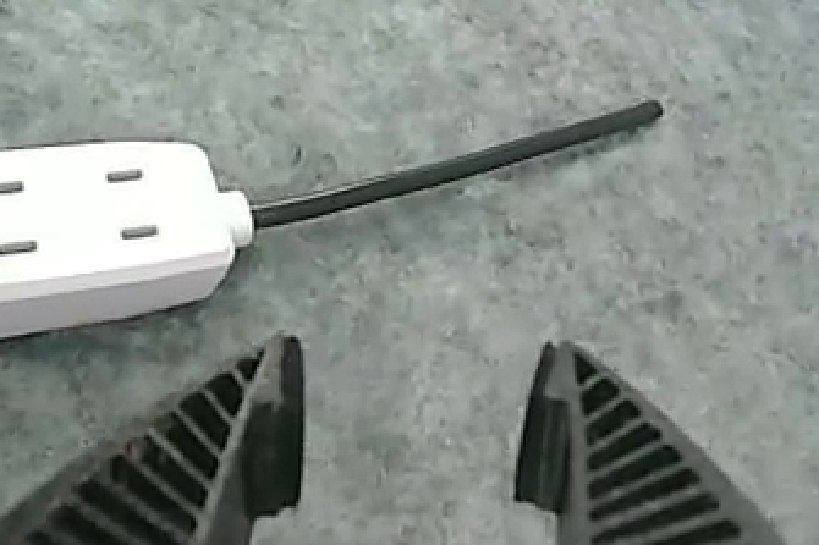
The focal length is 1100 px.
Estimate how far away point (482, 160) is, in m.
0.264
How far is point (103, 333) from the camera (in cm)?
21.1
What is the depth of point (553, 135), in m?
0.278
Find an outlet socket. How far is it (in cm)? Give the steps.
Pixel: (77, 235)
Edges: (82, 145), (110, 319)
Size in pixels = √((110 − 82)² + (319 − 145)²) = 176 px
Physical size ≈ 3.3 cm
Depth = focal length × physical size ÷ size in pixels = 1100 × 3.3 ÷ 176 = 20.6 cm
